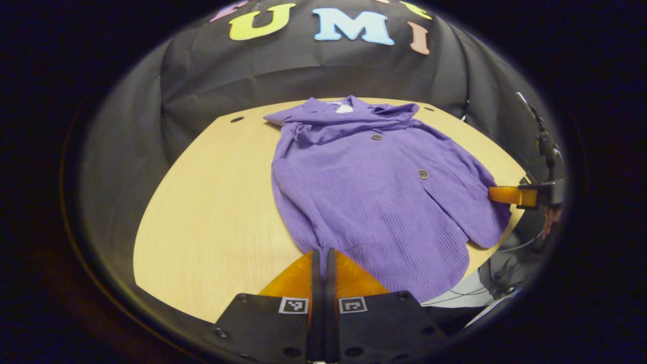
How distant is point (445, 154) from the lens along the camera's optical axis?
0.28 metres

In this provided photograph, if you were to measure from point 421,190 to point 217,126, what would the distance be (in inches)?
28.07

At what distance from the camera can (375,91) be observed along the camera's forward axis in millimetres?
672

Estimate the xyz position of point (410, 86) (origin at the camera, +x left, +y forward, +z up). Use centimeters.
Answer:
(-48.9, 64.3, 63.1)

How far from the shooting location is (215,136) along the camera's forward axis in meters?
0.43

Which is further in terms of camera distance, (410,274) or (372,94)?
(372,94)

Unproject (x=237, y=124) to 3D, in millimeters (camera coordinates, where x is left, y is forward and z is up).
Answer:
(312, 491, 254)

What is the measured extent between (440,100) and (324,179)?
3.365ft

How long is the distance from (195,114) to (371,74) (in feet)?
3.19

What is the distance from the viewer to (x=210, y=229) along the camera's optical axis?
0.600 ft

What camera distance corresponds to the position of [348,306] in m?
0.06

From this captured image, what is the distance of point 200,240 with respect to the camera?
0.546 feet

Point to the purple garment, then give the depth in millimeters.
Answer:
[376, 187], 229 millimeters

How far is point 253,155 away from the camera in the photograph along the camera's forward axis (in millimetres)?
317

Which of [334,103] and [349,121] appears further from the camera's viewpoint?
[334,103]

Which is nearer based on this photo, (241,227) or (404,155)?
(241,227)

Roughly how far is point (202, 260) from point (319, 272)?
0.538 feet

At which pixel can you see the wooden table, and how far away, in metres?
[212, 201], 0.221 metres

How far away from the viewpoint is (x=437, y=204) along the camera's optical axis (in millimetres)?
193
